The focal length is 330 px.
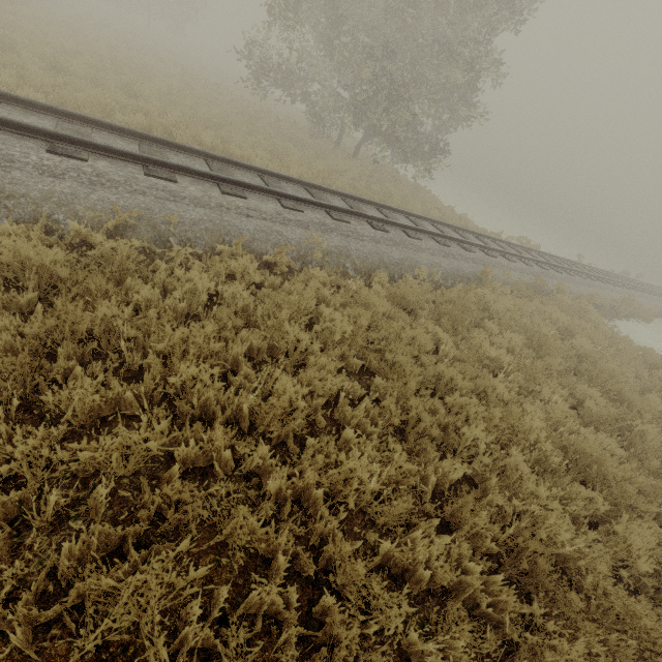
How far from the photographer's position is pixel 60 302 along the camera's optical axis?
10.7 ft

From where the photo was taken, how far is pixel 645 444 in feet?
18.9

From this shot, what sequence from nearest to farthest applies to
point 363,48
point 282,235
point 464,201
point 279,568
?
point 279,568
point 282,235
point 363,48
point 464,201

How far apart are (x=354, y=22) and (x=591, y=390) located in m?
16.9

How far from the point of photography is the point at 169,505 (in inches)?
111

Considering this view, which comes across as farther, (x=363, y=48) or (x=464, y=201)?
(x=464, y=201)

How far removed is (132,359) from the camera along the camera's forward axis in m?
3.75

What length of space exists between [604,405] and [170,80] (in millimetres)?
23700

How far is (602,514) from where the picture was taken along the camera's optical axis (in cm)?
424

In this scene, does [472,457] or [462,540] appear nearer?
[462,540]

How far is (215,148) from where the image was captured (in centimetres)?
977

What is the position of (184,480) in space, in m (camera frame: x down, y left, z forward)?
(1.36, 1.33, 3.01)

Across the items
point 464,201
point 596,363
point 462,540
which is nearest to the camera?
point 462,540

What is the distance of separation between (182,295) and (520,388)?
6152mm

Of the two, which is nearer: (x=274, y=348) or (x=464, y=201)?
(x=274, y=348)

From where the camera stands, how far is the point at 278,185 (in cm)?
873

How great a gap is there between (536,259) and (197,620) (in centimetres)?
1669

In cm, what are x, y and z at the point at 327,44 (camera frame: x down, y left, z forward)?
(-1341, 17, 1552)

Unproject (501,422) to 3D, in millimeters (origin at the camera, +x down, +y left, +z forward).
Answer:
(1347, -2504, 4871)

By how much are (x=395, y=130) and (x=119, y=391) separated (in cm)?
1871

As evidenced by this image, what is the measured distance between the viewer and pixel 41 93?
855cm

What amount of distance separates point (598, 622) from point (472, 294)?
6.18 meters

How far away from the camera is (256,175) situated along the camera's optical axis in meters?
8.88
